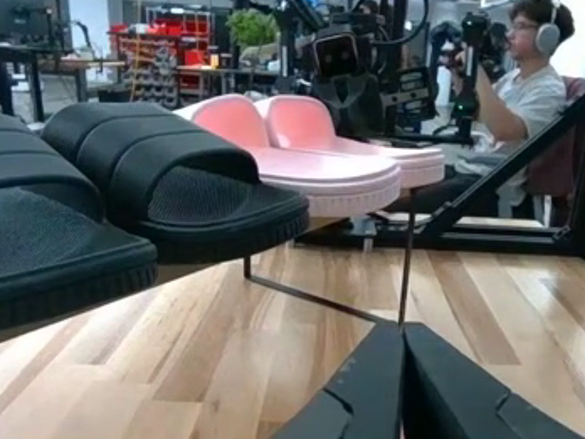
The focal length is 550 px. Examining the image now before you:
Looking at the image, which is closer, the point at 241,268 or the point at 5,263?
the point at 5,263

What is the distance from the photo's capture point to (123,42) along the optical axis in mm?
4714

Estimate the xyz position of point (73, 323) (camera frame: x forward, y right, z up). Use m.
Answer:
(0.535, -0.204, -0.099)

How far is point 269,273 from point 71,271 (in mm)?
483

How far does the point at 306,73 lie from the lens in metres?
0.570

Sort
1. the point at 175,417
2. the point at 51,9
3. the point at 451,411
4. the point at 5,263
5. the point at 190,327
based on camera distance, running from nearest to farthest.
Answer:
the point at 451,411, the point at 5,263, the point at 175,417, the point at 190,327, the point at 51,9

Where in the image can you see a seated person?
(525, 83)

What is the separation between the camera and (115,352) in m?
0.484

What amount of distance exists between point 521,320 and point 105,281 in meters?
0.475

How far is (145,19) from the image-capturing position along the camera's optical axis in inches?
183.01

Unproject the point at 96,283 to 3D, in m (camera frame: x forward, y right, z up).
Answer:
(0.202, -0.069, -0.023)

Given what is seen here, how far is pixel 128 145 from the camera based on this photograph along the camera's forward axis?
0.926 feet

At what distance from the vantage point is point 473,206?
2.459 ft

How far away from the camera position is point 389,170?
0.362 meters

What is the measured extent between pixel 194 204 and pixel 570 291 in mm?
539

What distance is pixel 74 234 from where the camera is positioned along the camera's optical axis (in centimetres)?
22.0

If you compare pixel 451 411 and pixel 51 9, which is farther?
pixel 51 9

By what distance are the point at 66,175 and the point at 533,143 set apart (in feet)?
2.106
